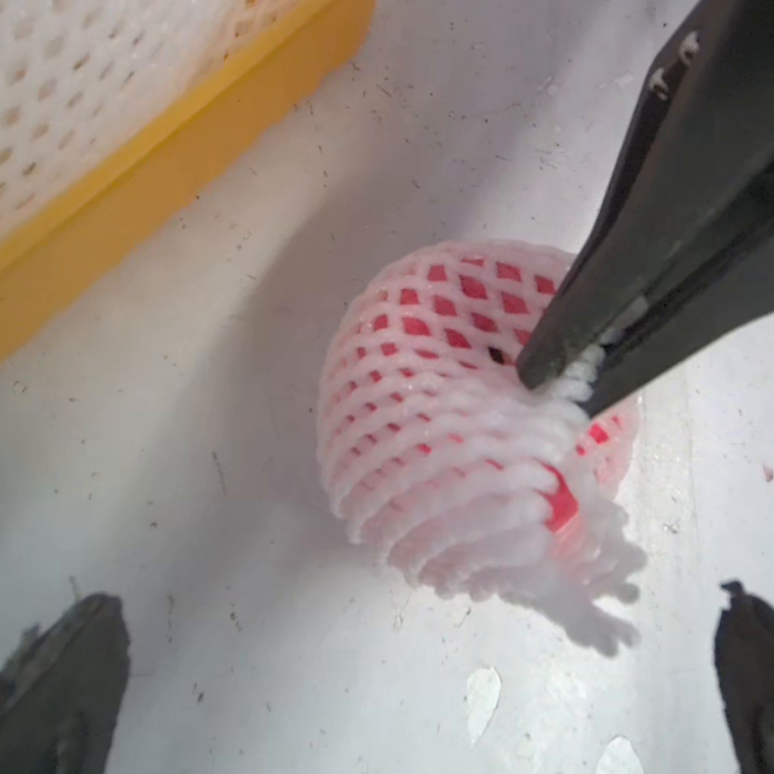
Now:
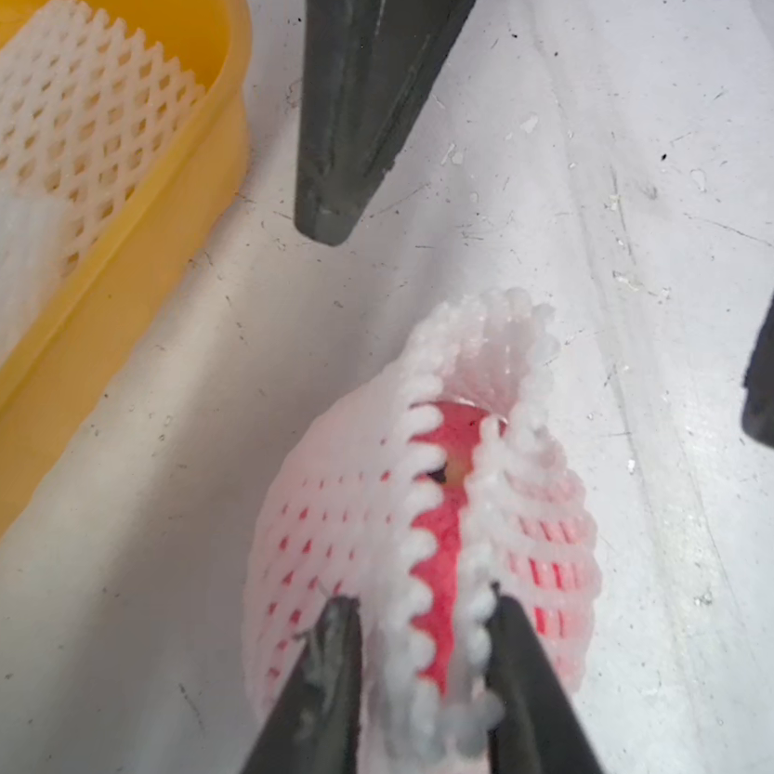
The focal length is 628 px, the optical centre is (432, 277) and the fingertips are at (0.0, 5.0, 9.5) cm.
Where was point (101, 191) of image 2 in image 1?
[246, 10]
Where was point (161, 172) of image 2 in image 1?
[304, 9]
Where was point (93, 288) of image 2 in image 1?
[231, 87]
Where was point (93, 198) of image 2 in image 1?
[238, 14]
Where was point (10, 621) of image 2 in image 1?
[83, 356]
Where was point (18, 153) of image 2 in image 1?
out of view
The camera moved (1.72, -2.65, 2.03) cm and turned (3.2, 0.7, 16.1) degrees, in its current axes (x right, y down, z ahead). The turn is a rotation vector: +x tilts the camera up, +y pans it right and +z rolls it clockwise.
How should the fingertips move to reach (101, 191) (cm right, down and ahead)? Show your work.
Same point in image 1: (246, 10)
Lens distortion: small, but non-square pixels can throw off triangulation
Depth: about 19.2 cm
Right of the camera = (x - centre x) * depth / focal length = (101 - 432) * 19.2 / 628 = -10.1 cm
Down from the camera = (y - centre y) * depth / focal length = (191 - 277) * 19.2 / 628 = -2.6 cm
Offset = (right, down, depth) - fingertips = (-10.1, -2.6, 19.2) - (0.0, 5.0, 9.5) = (-10.1, -7.6, 9.7) cm
If I closed now, would that point be between the fingertips? no
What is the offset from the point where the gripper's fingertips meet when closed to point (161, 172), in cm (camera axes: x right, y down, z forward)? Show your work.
Same point in image 1: (304, 9)
Lens distortion: small, but non-square pixels can throw off triangulation
Depth: about 16.4 cm
Right of the camera = (x - centre x) * depth / focal length = (161 - 432) * 16.4 / 628 = -7.1 cm
Down from the camera = (y - centre y) * depth / focal length = (172 - 277) * 16.4 / 628 = -2.7 cm
Offset = (right, down, depth) - fingertips = (-7.1, -2.7, 16.4) - (0.0, 5.0, 9.5) = (-7.1, -7.7, 6.9) cm
If I closed now, would that point be between the fingertips? no
